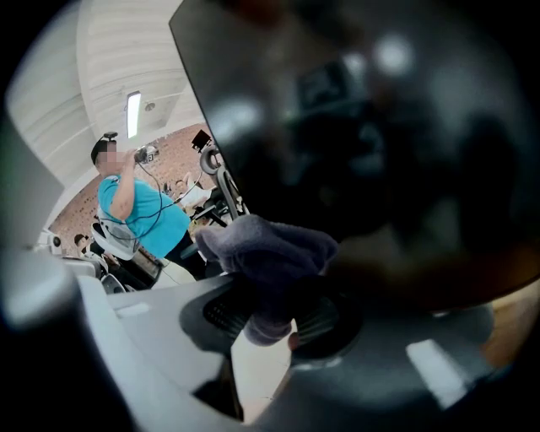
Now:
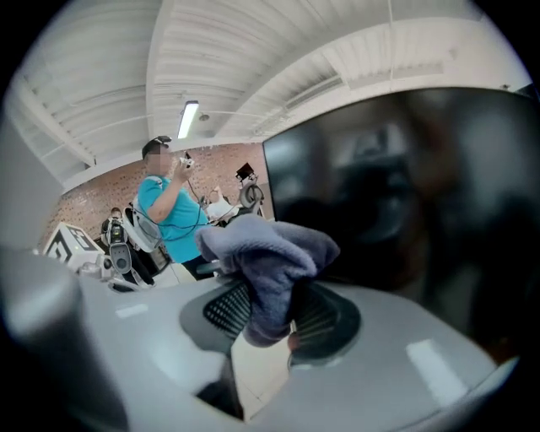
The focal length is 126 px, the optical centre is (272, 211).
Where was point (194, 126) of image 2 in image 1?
[142, 120]
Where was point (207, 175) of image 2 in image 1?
[170, 166]
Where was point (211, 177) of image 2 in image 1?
[174, 168]
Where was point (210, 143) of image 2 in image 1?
[164, 133]
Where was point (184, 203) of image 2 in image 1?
[145, 193]
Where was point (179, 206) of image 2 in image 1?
[140, 197]
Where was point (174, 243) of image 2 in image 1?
[148, 237]
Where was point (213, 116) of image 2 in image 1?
[160, 103]
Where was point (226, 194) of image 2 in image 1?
[195, 180]
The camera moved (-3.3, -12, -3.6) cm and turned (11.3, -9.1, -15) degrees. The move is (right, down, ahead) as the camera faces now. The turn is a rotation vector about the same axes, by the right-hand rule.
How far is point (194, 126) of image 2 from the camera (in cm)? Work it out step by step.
Match in image 1: (142, 120)
Lens distortion: too large to triangulate
Estimated depth: about 245.5 cm
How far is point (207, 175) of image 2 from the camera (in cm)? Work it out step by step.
Match in image 1: (170, 166)
Lens distortion: too large to triangulate
Estimated depth: about 310.4 cm
